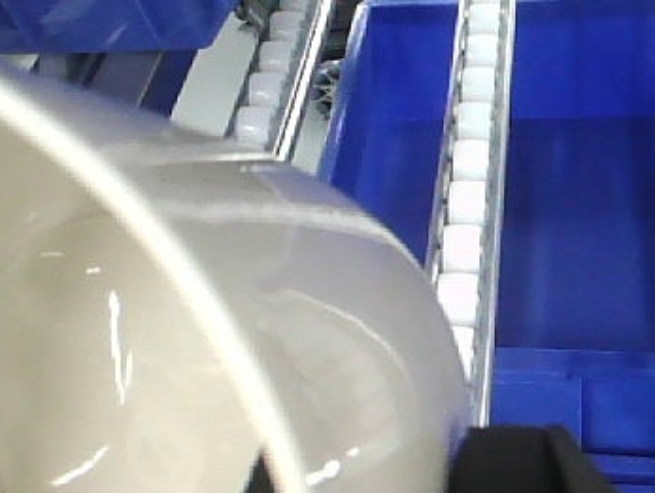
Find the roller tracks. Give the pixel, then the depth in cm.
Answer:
(470, 178), 55.3 cm

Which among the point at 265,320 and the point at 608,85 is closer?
the point at 265,320

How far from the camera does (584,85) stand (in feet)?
3.300

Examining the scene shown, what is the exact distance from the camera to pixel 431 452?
101 mm

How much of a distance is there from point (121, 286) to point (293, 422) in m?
0.099

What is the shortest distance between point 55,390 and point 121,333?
0.051ft

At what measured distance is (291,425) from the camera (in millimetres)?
74

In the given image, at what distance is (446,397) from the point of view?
0.112 metres

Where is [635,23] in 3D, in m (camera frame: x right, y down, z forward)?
(0.318, -0.231, 0.947)

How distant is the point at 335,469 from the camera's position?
0.256 ft

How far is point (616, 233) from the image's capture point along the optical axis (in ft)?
3.039

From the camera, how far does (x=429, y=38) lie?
3.280 ft

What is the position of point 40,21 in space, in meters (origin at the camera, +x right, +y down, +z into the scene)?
(-0.187, -0.148, 0.641)

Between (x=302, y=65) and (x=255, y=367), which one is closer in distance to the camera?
(x=255, y=367)

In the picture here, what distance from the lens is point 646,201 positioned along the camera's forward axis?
942 mm

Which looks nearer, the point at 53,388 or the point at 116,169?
the point at 116,169

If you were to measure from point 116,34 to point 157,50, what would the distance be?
2.8 cm

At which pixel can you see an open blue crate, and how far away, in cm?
[584, 197], 96.3 cm

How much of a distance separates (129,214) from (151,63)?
0.599 m
